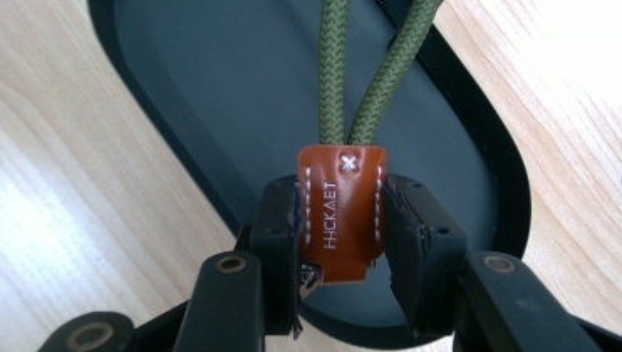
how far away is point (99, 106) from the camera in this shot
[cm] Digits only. 21.8
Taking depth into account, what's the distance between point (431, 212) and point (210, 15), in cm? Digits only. 19.8
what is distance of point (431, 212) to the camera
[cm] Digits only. 8.3
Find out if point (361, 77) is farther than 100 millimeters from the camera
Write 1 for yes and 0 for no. 1
